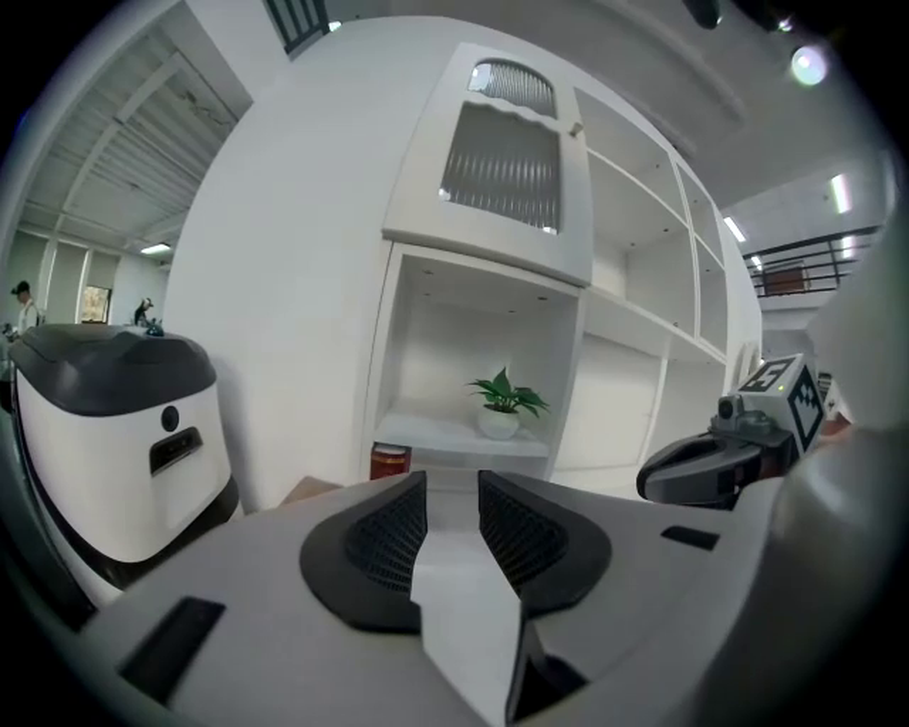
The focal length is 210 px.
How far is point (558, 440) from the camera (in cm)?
29.7
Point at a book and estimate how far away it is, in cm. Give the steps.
Pixel: (389, 462)
Edges: (371, 460), (410, 463)
Size in pixels = sqrt((410 - 371)**2 + (463 - 460)**2) = 39 px
Real size ~ 5.0 cm
Depth = focal length * real size / size in pixels = 210 * 5.0 / 39 = 26.9 cm
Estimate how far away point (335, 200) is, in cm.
50.1
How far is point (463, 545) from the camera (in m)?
0.344
